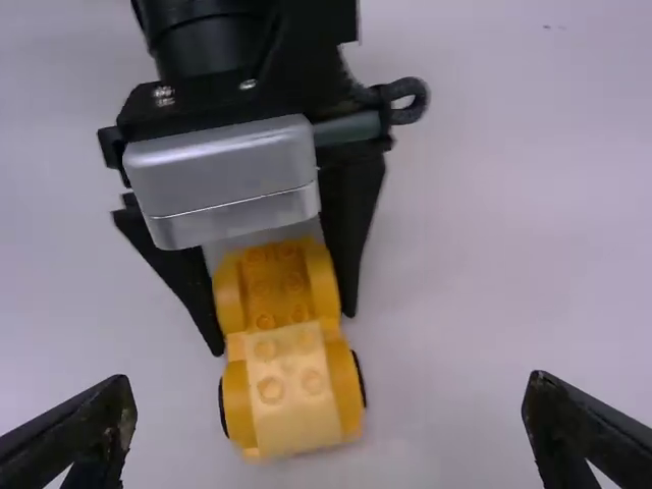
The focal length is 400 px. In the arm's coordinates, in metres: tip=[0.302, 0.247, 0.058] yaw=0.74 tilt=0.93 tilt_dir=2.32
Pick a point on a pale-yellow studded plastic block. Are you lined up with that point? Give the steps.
Pale-yellow studded plastic block: at (290, 384)
Spot straight below the gripper: (333, 419)
Offset right in the image ≈ -0.017 m
Offset up in the image ≈ 0.011 m
Image right, in the arm's axes = (cos(yaw), sin(yaw)) = (cos(0.74), sin(0.74)) = (0.738, 0.674)
Image up, in the arm's axes = (-sin(yaw), cos(yaw)) = (-0.674, 0.738)
Move = offset right * image right + offset up * image up = -0.017 * (0.738, 0.674) + 0.011 * (-0.674, 0.738) = (-0.020, -0.003) m
Target = tip + move = (0.302, 0.247) + (-0.020, -0.003) = (0.282, 0.244) m
Length of the move = sqrt((-0.020)^2 + (-0.003)^2) = 0.02022 m
Lined up (within 0.02 m)? 0.02022 >= 0.02, so no
